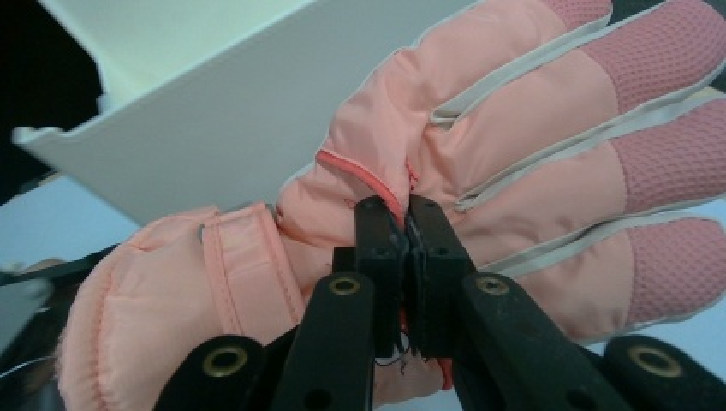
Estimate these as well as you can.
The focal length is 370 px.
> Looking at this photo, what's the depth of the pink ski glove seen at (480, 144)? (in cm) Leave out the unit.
10
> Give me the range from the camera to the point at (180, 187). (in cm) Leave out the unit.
19
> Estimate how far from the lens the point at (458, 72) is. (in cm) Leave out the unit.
10
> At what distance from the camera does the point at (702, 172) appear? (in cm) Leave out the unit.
9
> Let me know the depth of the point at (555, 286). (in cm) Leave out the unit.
10
